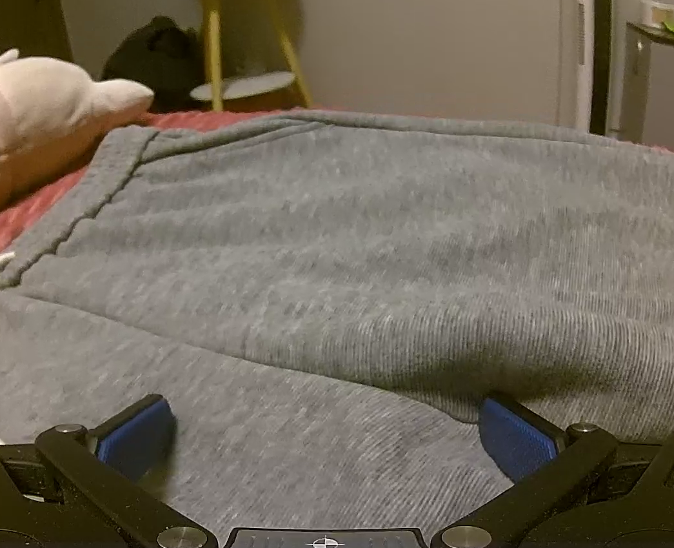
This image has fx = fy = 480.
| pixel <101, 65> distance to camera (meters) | 2.11 |
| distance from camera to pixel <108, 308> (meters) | 0.20 |
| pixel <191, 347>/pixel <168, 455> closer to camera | pixel <168, 455> |
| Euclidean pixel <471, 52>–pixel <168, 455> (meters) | 1.74 |
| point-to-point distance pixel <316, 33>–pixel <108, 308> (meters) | 1.81 |
